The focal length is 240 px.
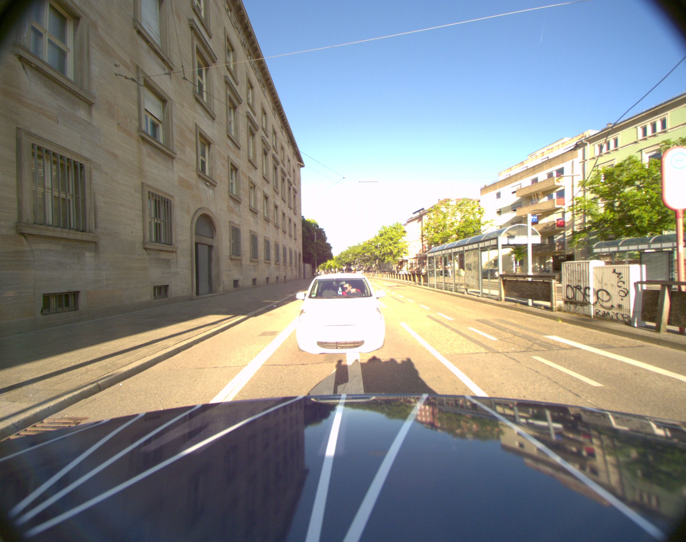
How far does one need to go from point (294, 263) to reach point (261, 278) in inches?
559

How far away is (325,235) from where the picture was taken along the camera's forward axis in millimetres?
60958

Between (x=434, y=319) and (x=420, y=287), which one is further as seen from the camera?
(x=420, y=287)

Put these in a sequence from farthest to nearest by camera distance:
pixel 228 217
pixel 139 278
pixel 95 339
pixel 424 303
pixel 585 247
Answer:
pixel 585 247 > pixel 228 217 > pixel 424 303 > pixel 139 278 > pixel 95 339

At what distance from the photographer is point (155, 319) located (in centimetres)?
788

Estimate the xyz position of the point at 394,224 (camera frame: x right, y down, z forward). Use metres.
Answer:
(14.11, -13.74, 67.71)

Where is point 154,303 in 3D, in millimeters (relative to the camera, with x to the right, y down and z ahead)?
(-7373, 1178, 9384)

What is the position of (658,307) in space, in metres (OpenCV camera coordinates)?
(6.21, 0.66, 4.76)

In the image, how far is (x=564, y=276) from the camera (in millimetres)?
6724

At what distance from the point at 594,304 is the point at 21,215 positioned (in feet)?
45.2

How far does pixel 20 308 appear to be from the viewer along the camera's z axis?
5510 mm

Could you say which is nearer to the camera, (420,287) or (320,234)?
(420,287)

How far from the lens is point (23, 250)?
5575mm

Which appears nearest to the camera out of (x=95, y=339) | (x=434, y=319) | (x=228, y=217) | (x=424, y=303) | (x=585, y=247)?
(x=95, y=339)

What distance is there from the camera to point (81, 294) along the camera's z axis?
6.81 m

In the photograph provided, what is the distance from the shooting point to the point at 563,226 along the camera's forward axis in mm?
30002

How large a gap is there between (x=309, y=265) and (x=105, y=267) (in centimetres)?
4347

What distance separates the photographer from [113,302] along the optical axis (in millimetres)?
7705

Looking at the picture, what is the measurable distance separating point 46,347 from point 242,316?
4549 mm

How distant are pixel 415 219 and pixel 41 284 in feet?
221

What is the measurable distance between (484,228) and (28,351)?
49710 mm

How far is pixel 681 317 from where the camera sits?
4445mm

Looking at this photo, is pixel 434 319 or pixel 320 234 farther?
pixel 320 234
